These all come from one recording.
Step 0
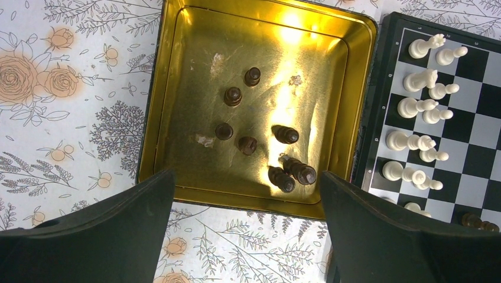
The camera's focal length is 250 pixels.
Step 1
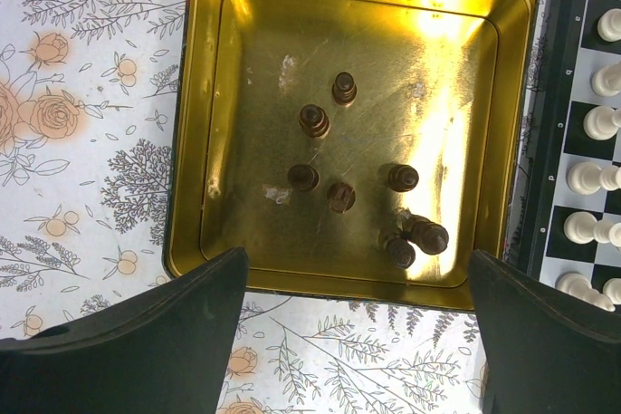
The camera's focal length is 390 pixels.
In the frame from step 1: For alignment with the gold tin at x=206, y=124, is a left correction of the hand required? Yes.
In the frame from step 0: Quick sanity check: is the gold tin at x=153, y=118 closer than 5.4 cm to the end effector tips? No.
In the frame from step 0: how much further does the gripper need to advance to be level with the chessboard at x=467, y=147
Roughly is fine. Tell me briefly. The chessboard at x=467, y=147: 8 cm.
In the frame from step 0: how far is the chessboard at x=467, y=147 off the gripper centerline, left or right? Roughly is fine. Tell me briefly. 22 cm right.
